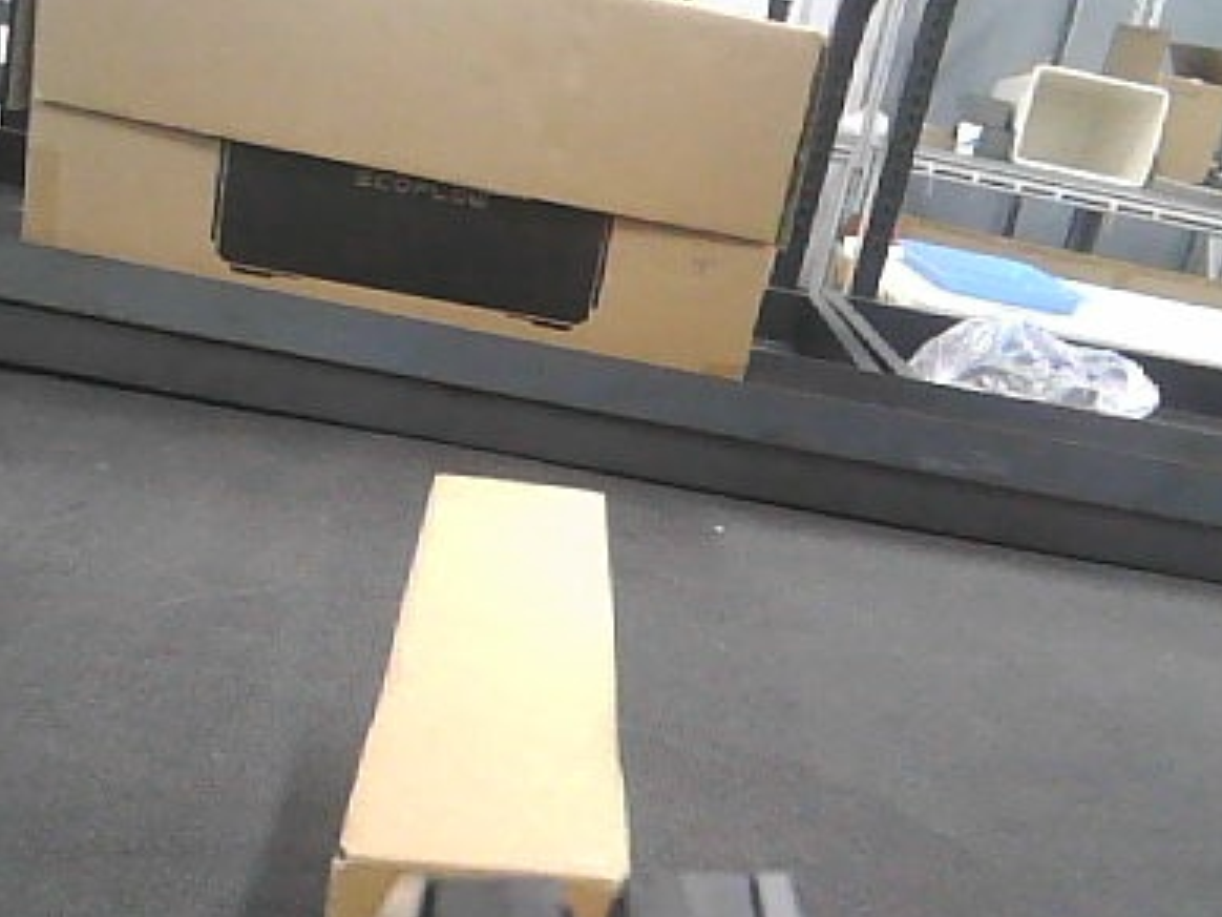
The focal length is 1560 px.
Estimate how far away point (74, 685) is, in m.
0.632
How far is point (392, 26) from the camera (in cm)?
94.0
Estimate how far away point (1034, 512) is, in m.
1.039
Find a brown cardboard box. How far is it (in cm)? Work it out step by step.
Position in the image: (278, 99)
Endpoints: (36, 52), (781, 200)
Apparent size = √((781 - 36)² + (200 - 52)²) = 760 px
Actual size ≈ 46.1 cm
Distance from the camera = focal length · actual size / apparent size = 1560 · 46.1 / 760 = 94.6 cm
